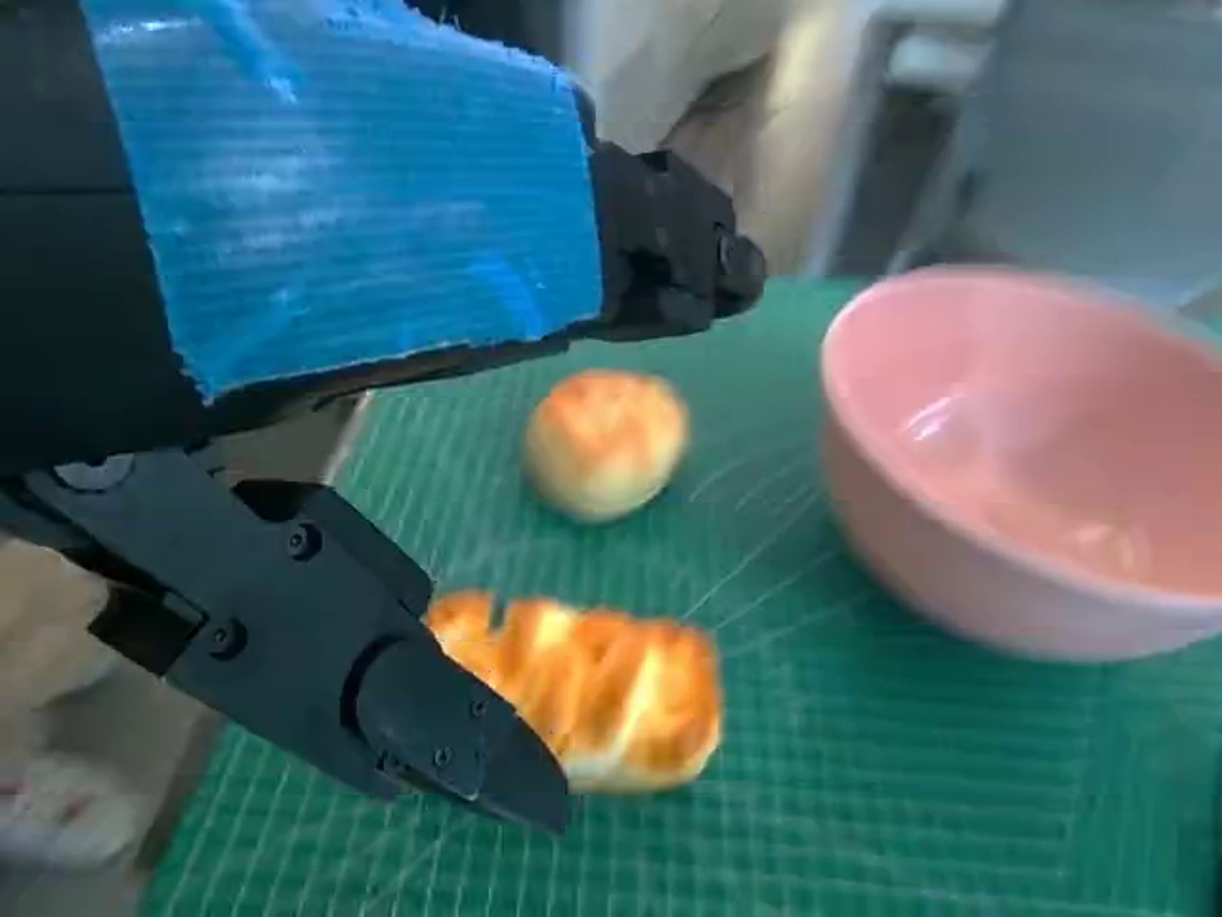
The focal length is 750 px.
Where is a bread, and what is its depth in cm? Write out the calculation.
Location: (608, 430)
Edges: (526, 446), (684, 446)
Size in pixels = 684 − 526 = 158 px
True size ≈ 7.3 cm
Distance from the camera = focal length × true size ÷ size in pixels = 750 × 7.3 ÷ 158 = 34.7 cm
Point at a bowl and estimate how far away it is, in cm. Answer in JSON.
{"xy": [1024, 425], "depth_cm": 36.9}
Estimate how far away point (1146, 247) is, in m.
1.032
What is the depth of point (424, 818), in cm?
24.9
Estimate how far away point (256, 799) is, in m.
0.250
